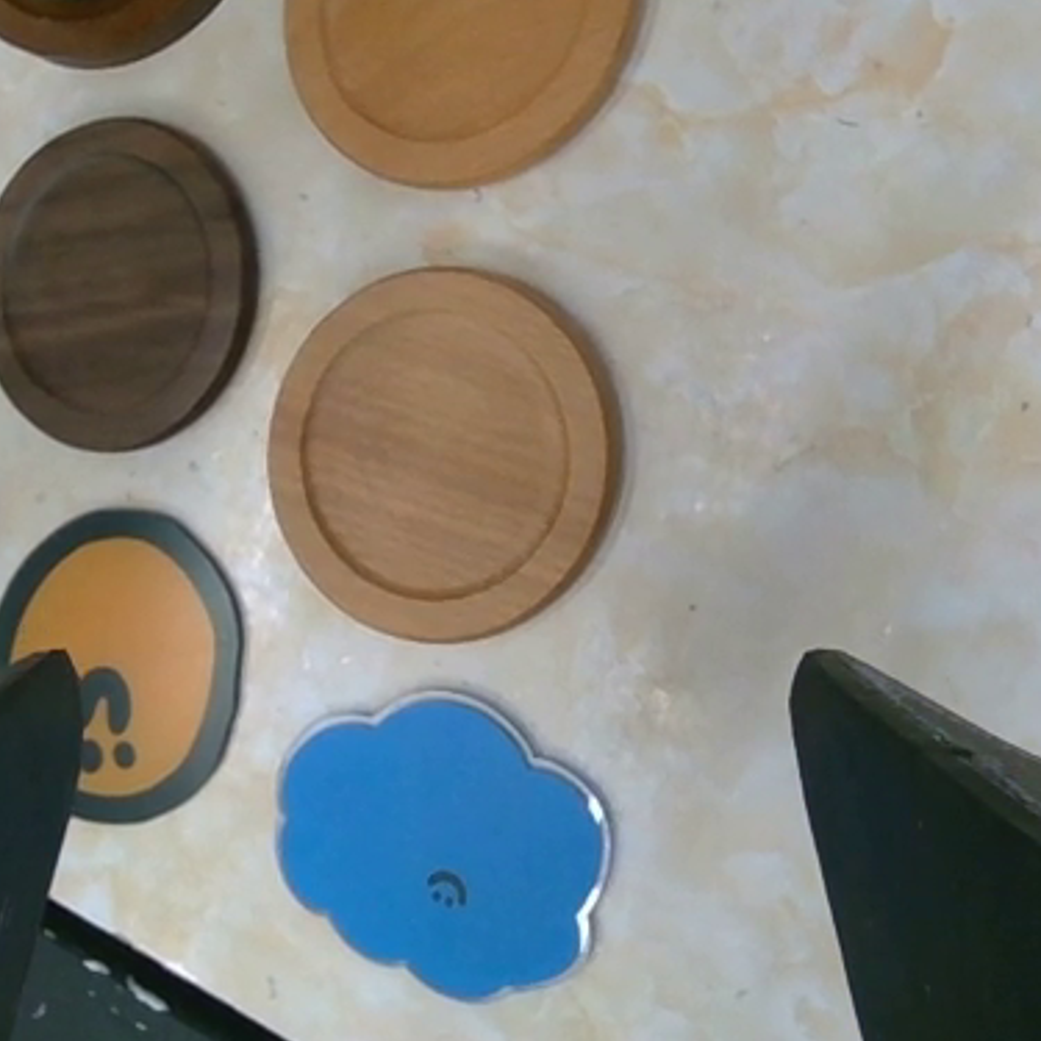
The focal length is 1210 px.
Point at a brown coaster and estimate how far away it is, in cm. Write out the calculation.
Location: (445, 462)
Edges: (442, 270), (442, 639)
Size in pixels = 639 - 270 = 369 px
Physical size: about 8.8 cm
Depth = focal length * physical size / size in pixels = 1210 * 8.8 / 369 = 28.9 cm
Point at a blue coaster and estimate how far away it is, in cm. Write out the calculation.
Location: (445, 836)
Edges: (308, 733), (582, 959)
Size in pixels = sqrt((582 - 308)^2 + (959 - 733)^2) = 355 px
Physical size: about 8.8 cm
Depth = focal length * physical size / size in pixels = 1210 * 8.8 / 355 = 30.0 cm
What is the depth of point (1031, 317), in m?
0.25
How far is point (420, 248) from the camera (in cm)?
29.5
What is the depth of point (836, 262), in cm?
26.0
